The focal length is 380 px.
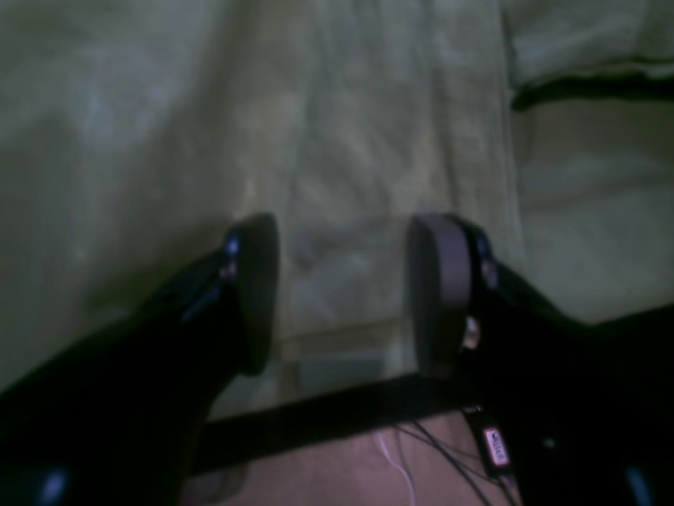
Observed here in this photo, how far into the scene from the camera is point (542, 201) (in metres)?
0.12

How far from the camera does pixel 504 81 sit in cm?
11.0

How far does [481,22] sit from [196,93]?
0.289 feet

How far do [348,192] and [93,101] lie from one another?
0.278ft

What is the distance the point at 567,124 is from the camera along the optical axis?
111 mm

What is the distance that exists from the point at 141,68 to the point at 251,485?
13.8cm

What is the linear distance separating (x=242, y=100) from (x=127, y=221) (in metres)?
0.05

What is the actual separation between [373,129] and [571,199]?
65 millimetres

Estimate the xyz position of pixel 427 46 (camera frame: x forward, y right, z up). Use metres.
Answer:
(0.114, 0.027, 0.062)

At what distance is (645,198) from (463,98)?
6.5cm

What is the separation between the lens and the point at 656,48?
100mm

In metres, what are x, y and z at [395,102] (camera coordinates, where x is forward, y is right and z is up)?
(0.117, 0.018, 0.046)

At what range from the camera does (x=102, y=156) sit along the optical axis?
0.12 metres

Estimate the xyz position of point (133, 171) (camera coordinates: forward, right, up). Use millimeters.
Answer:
(122, -63, 25)

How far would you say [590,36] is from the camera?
0.339 feet

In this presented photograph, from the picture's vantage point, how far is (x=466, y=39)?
0.11m

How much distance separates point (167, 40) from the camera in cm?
11.9

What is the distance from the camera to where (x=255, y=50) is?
11.8 cm
